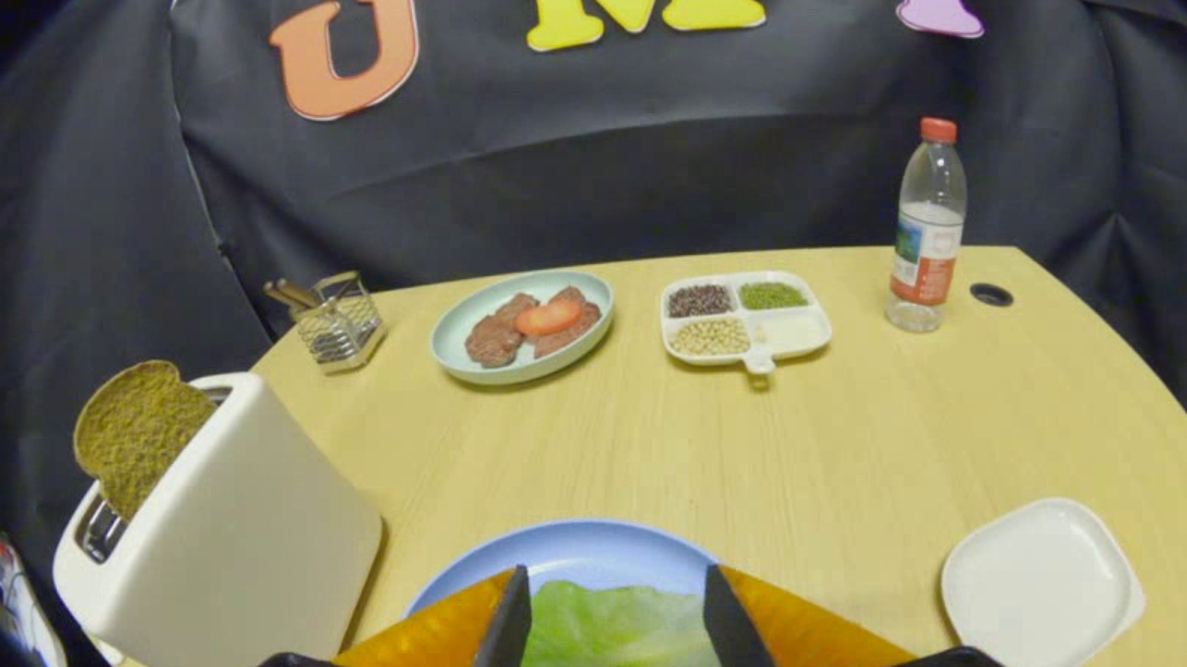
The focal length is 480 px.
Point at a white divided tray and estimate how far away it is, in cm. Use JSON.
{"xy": [748, 318], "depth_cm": 45.7}
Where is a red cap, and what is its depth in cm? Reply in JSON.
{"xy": [938, 132], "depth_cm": 29.9}
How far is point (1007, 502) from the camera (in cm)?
23.5
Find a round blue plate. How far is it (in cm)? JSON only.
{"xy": [587, 551], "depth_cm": 26.5}
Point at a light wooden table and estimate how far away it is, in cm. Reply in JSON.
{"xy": [857, 460], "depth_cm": 30.3}
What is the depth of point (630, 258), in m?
0.764
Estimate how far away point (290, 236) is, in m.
0.726
